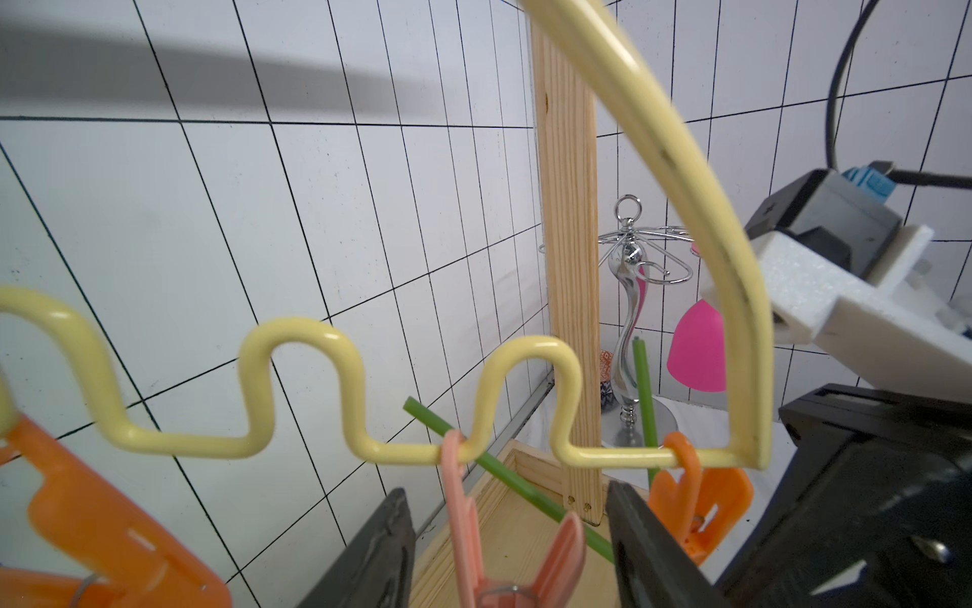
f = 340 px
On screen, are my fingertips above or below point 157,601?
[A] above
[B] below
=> A
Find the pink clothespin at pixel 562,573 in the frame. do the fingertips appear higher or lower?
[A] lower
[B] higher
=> B
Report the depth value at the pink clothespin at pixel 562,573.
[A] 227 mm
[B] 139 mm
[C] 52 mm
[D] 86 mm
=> D
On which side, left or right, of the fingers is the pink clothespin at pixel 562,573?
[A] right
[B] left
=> A
